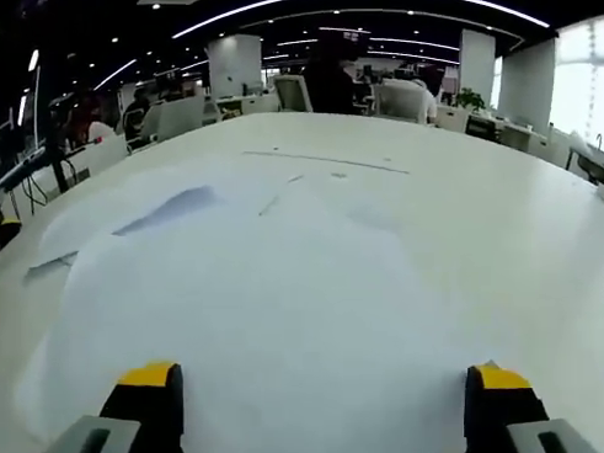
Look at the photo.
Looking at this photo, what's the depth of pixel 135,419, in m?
0.061 m
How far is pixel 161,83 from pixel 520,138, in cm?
601.6 cm
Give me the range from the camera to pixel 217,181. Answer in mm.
333 mm
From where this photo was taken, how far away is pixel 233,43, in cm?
472.2 cm
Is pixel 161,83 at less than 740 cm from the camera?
Yes
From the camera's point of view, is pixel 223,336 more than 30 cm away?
No
